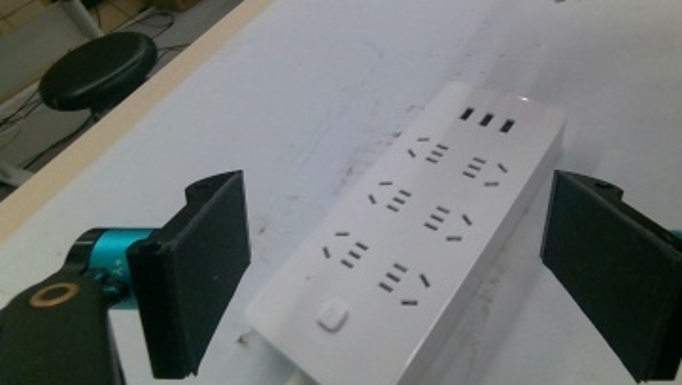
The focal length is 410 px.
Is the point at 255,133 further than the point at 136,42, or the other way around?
the point at 136,42

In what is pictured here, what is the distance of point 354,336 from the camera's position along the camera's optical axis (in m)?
0.19

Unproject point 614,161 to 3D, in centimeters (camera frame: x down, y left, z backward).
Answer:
(-2.0, -17.5, -25.3)

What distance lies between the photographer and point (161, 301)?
0.07 m

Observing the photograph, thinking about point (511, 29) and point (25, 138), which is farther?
point (25, 138)

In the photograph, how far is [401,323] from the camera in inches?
7.44

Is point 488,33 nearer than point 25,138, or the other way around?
point 488,33

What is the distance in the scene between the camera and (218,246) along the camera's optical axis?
8.9 centimetres

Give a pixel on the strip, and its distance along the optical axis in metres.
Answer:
(412,248), 0.214 metres

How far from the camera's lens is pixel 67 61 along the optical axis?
119.3 cm

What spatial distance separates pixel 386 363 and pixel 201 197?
0.13 meters

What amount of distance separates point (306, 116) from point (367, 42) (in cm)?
11.8

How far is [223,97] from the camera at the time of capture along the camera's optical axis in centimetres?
40.8

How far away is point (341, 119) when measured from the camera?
34.3 centimetres

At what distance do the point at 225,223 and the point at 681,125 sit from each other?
0.30 meters

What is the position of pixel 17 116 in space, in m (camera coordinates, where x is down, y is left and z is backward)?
(-0.379, 1.598, -2.086)

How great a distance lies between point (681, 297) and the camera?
0.06 meters

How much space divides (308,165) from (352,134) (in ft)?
0.14
